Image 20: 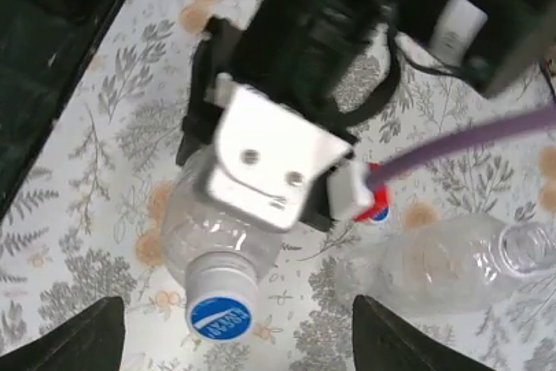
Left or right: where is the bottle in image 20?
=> right
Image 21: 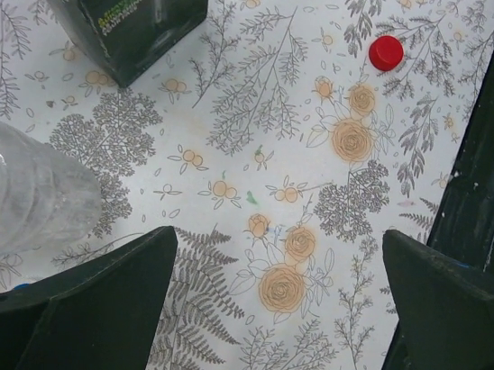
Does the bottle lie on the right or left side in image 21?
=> left
